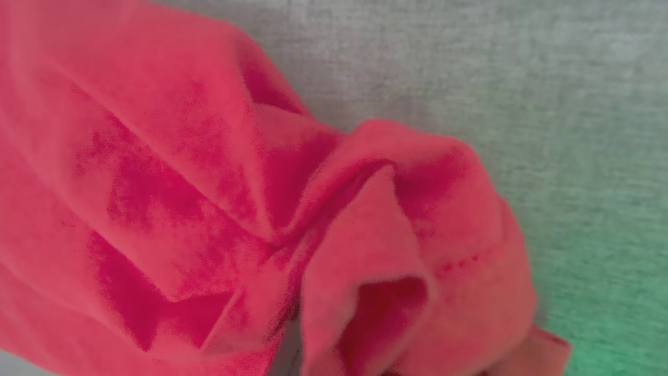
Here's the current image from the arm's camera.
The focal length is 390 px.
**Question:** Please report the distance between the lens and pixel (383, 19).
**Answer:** In camera coordinates, pixel (383, 19) has a depth of 9 cm.

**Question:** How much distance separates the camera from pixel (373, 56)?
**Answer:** From where the picture was taken, pixel (373, 56) is about 9 cm away.

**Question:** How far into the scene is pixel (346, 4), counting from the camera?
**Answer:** The camera depth at pixel (346, 4) is 9 cm.

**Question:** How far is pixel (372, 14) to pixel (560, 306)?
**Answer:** The estimated distance from pixel (560, 306) to pixel (372, 14) is 8 cm.

